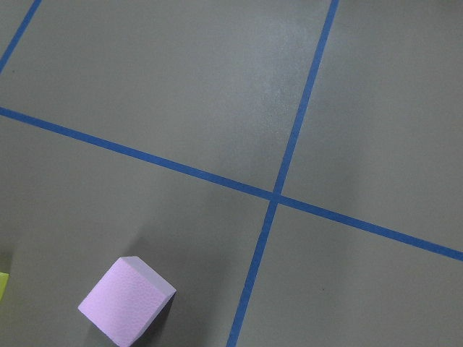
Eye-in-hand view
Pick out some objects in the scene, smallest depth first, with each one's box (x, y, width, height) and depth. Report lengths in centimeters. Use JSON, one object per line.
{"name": "pink foam cube", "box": [78, 257, 98, 90], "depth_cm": 31.4}
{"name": "yellow block", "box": [0, 273, 9, 28], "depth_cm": 37.3}

